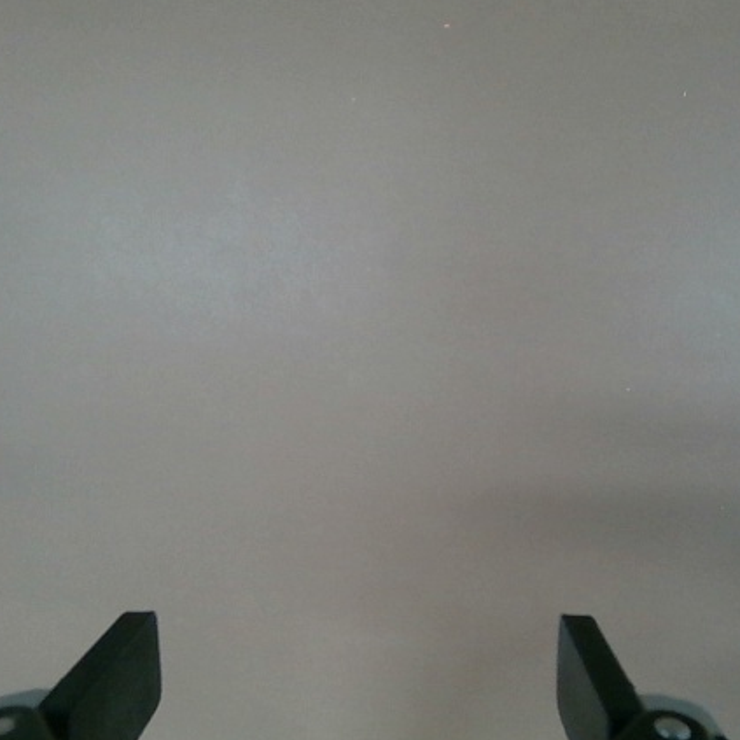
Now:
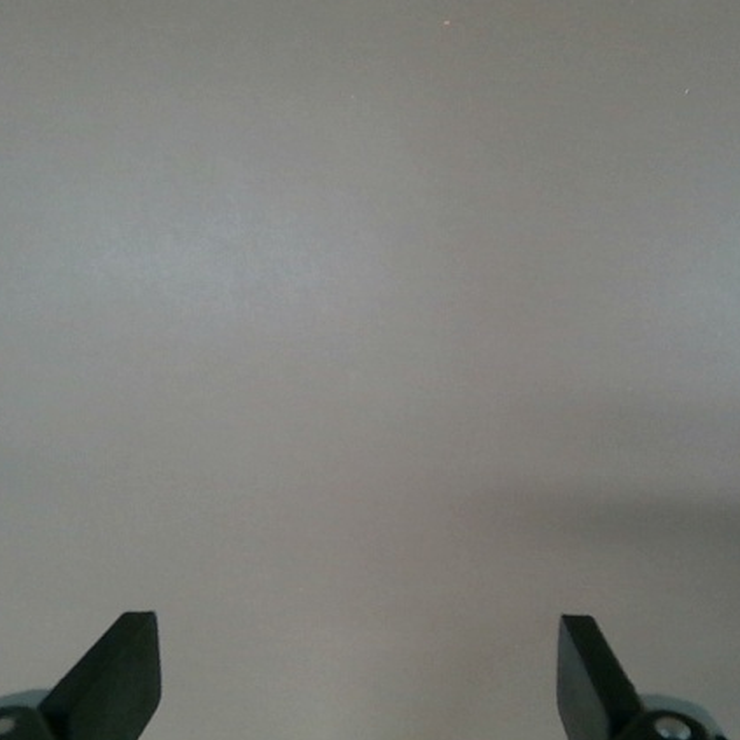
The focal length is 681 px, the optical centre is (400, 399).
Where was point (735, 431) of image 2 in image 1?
[734, 431]
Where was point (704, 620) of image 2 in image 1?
[703, 619]
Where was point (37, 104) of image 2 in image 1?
[39, 105]
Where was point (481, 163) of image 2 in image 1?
[481, 165]
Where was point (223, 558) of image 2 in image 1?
[223, 558]
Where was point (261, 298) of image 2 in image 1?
[262, 298]
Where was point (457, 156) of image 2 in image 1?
[457, 158]
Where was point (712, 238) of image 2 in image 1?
[711, 239]
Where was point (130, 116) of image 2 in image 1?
[131, 117]
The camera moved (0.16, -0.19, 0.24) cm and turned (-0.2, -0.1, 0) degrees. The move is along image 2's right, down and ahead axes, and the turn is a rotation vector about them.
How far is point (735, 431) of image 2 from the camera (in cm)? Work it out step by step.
Same point in image 1: (734, 431)
Lens distortion: small
With the camera's turn undone = (734, 431) rotated by (0.2, 0.1, 0) degrees = (735, 429)
Parallax in y = 429 − 431 = -2 px, too small to triangulate
Depth by eye ≈ 62.5 cm
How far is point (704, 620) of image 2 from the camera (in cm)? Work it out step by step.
Same point in image 1: (703, 619)
Lens distortion: small
With the camera's turn undone = (703, 619) rotated by (0.2, 0.1, 0) degrees = (704, 617)
Parallax in y = 617 − 620 = -3 px, too small to triangulate
Depth by eye ≈ 64.5 cm
